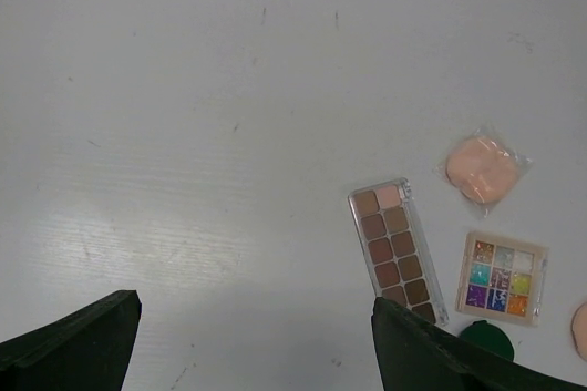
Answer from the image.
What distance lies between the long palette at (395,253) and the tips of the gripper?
9.7in
